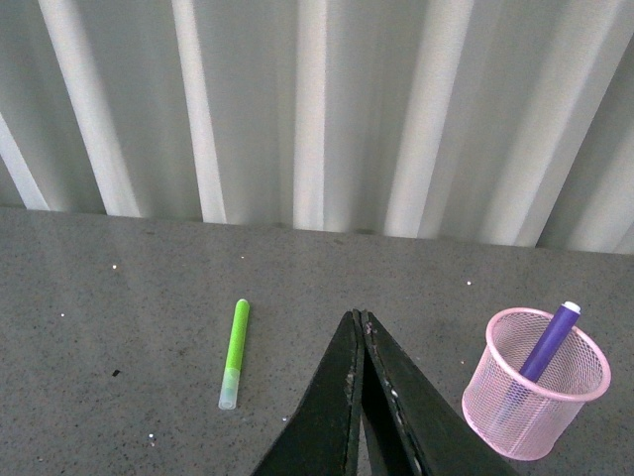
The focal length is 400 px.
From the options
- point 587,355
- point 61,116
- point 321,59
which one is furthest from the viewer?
point 61,116

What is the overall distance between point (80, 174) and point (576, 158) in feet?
2.466

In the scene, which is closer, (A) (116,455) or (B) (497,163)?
(A) (116,455)

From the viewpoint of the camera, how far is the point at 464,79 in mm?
478

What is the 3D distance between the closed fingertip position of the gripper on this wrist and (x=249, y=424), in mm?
289

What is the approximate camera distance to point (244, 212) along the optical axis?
62.2 centimetres

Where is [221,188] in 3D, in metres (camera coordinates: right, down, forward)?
(-0.139, -0.079, 0.573)

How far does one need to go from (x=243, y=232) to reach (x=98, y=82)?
0.272 metres

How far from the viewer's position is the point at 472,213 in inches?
25.04

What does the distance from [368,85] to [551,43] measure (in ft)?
0.731

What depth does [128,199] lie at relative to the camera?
60.6 cm

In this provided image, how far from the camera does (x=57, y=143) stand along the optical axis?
593mm

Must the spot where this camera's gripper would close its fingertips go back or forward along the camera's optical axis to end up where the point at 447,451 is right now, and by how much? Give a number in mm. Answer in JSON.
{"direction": "back", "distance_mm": 44}

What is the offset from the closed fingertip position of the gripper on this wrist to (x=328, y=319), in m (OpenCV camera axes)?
(0.004, 0.067, 0.358)

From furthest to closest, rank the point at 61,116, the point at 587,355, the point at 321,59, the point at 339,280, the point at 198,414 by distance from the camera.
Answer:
the point at 61,116, the point at 339,280, the point at 321,59, the point at 198,414, the point at 587,355

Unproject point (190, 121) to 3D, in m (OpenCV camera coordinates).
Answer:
(-0.171, -0.165, 0.533)

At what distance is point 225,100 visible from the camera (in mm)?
508

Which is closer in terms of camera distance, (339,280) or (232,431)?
(232,431)

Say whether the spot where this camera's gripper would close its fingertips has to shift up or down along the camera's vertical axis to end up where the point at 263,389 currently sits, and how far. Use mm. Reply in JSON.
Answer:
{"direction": "down", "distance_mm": 118}

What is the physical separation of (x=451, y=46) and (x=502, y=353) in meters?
0.339

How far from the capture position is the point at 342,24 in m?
0.442

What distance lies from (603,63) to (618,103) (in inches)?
3.63

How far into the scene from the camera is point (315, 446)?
0.058 m

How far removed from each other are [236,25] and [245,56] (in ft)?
0.119

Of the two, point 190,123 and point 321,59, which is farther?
point 190,123

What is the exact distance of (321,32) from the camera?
0.443 metres

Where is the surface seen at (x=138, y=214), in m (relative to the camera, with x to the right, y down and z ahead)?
(-0.283, -0.046, 0.622)
